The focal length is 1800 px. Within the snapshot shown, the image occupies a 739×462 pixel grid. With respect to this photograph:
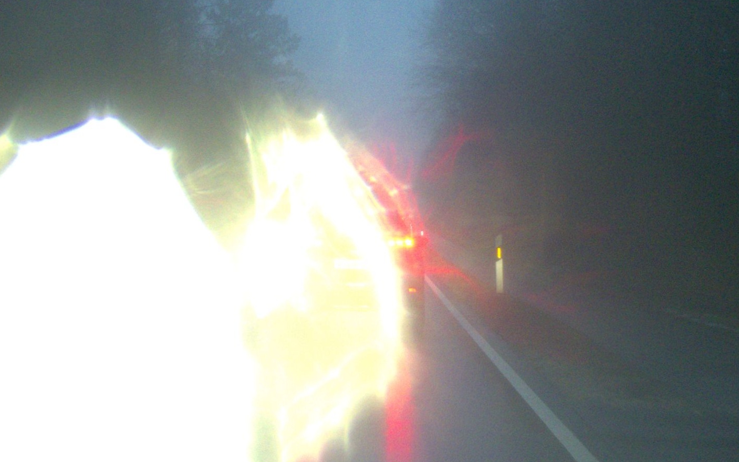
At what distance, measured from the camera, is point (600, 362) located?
61.7ft

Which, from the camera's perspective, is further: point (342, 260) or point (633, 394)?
point (342, 260)

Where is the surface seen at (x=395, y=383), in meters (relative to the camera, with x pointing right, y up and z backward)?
(0.32, -1.82, -21.59)

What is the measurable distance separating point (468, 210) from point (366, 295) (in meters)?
1.59

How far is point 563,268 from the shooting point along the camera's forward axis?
106 feet

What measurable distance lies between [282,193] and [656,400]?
7338 mm

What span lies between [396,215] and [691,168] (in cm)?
2832

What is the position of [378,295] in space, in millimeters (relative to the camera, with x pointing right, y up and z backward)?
(103, -769, -21430)

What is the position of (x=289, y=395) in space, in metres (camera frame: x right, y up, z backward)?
(-0.96, -1.94, -21.45)

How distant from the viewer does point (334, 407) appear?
21.5 meters

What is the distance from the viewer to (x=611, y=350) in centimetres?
1929

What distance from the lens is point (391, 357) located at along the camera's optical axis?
2156cm

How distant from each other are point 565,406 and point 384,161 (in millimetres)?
8155

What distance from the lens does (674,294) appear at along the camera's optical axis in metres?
47.3

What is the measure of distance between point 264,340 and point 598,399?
23.6 ft

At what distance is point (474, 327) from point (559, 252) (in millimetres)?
11333

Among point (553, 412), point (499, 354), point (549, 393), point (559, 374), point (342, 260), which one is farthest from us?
point (342, 260)

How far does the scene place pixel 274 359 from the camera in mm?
21479

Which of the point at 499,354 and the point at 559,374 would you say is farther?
the point at 499,354

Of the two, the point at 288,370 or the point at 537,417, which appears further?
the point at 288,370

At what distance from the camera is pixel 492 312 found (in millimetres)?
21525

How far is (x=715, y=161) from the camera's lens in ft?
159

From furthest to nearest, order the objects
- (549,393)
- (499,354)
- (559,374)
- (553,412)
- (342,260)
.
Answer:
(342,260) → (499,354) → (559,374) → (549,393) → (553,412)
